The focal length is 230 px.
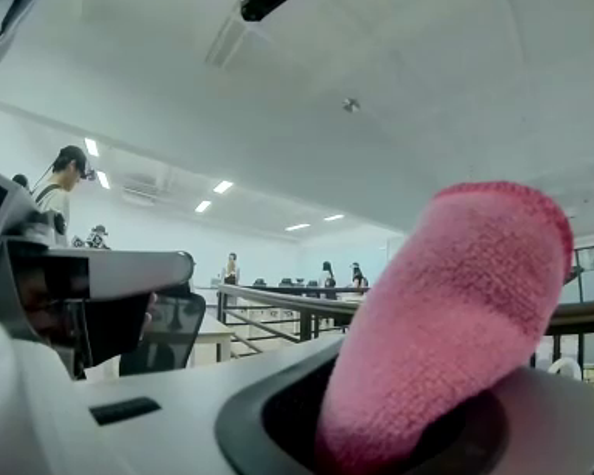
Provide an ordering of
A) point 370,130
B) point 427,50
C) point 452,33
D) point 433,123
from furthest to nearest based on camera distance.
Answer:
point 370,130, point 433,123, point 427,50, point 452,33

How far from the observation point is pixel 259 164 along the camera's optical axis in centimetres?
276.3

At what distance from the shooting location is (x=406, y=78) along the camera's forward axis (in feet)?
7.306

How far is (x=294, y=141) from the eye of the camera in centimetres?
292.9

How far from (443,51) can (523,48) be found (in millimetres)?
949

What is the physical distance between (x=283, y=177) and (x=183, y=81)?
158.4 cm

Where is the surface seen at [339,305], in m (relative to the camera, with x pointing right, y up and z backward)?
(0.175, -0.299, -0.994)

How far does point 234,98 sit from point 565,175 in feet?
20.235

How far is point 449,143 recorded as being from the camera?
309.4cm

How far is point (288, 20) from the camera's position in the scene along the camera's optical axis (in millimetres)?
1841

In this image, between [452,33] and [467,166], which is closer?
[452,33]

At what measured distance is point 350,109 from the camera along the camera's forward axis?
2.128m

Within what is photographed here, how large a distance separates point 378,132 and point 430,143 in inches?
37.15

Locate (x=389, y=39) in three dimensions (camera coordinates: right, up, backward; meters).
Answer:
(0.824, 2.077, -1.808)

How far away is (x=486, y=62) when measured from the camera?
63.46 inches

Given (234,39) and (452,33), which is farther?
(234,39)

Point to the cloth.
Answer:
(444, 313)

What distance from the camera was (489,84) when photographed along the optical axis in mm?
1845
